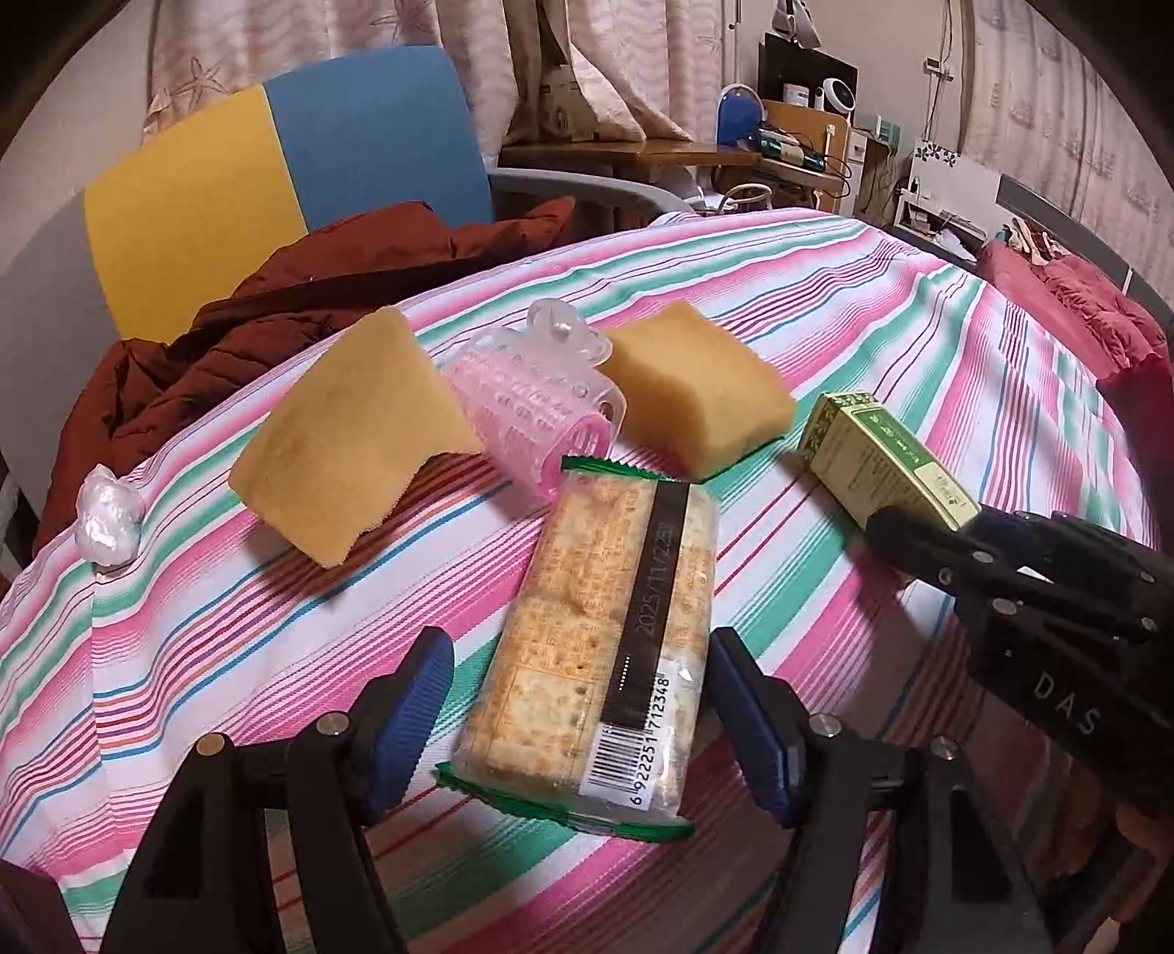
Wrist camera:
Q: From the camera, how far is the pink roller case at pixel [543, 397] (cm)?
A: 13.8
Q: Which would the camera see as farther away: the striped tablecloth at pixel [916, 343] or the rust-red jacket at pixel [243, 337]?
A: rust-red jacket
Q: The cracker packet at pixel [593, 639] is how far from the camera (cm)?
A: 10.2
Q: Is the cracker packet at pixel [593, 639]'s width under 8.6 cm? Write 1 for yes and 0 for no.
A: 1
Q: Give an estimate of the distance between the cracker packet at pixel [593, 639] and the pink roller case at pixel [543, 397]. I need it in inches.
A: 3.0
